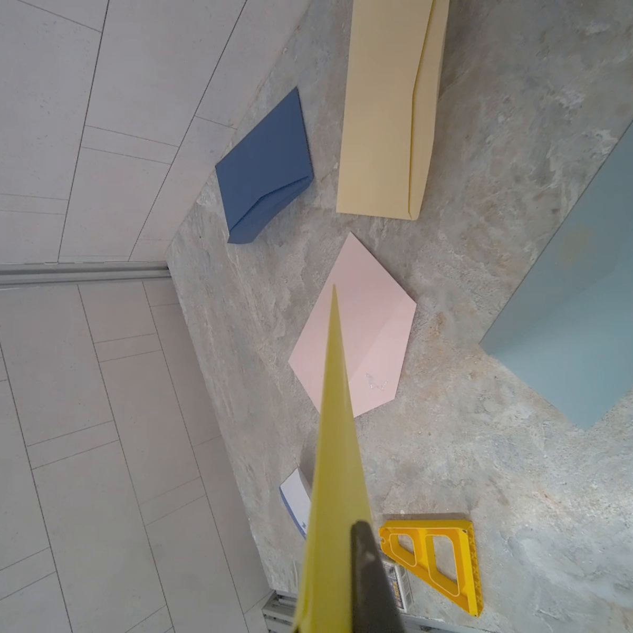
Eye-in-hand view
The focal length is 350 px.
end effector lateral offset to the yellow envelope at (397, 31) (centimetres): 5.0 to the right
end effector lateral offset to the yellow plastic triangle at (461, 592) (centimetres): 13.0 to the right
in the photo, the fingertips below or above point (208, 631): above
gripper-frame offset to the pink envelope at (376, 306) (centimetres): 3.5 to the right, then 7.5 down, then 33.7 forward
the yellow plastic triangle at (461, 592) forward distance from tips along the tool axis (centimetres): 17.7
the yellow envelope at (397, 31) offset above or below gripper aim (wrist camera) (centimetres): 18.4 up
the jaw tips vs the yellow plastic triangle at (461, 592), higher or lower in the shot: higher
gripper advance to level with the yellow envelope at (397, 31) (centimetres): 38.5
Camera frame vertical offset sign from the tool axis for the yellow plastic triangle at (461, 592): down
